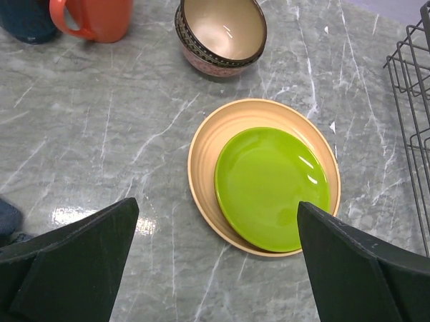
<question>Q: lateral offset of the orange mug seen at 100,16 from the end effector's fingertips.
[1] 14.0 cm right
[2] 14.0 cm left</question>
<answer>2</answer>
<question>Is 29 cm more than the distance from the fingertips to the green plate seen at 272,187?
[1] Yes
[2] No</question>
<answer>1</answer>
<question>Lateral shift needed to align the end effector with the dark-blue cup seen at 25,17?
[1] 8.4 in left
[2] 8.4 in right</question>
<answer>1</answer>
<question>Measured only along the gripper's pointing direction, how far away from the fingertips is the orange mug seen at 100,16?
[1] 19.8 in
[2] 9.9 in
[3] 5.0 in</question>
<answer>2</answer>
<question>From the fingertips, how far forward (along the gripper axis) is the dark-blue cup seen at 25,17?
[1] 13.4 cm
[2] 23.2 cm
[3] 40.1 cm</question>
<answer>2</answer>
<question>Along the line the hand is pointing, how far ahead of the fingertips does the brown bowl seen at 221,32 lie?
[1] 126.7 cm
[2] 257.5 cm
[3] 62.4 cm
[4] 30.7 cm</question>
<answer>4</answer>
